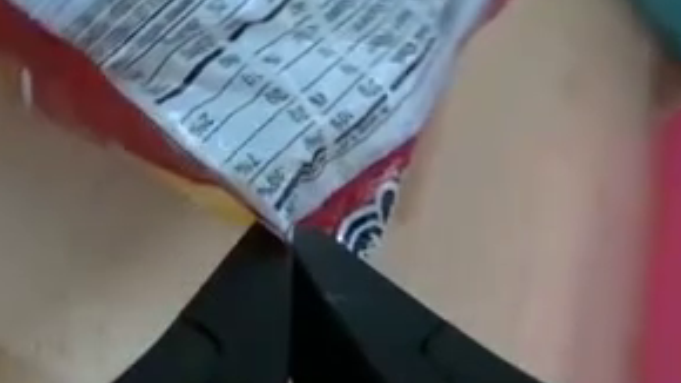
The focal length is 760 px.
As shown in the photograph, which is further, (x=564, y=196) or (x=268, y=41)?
(x=564, y=196)

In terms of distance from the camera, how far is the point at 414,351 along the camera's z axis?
0.071m

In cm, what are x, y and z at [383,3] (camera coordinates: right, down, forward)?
(0.7, -3.2, 13.1)

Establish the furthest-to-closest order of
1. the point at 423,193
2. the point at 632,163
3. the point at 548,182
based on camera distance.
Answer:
the point at 632,163, the point at 548,182, the point at 423,193

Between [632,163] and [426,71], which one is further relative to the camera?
[632,163]

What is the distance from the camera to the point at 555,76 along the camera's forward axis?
27.5 cm

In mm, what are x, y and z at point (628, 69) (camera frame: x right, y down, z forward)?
(106, -46, 302)

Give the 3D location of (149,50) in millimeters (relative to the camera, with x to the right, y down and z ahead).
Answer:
(-28, -21, 110)

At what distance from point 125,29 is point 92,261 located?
68 millimetres

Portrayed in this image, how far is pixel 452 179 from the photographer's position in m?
0.233

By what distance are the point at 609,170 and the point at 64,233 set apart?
0.193 meters

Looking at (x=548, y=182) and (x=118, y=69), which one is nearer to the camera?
(x=118, y=69)

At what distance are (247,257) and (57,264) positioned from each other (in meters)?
0.081

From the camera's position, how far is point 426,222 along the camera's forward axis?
0.728 feet

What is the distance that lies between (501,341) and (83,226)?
0.408 ft

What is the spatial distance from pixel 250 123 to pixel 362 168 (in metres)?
0.020

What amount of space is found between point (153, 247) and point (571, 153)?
0.156 meters

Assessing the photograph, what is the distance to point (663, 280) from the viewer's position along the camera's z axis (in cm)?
27.5

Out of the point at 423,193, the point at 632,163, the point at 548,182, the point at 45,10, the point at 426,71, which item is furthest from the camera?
the point at 632,163

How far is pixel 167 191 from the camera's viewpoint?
175mm

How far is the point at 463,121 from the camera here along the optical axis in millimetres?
242

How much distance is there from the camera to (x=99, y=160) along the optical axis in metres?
0.167

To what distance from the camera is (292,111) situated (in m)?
0.114
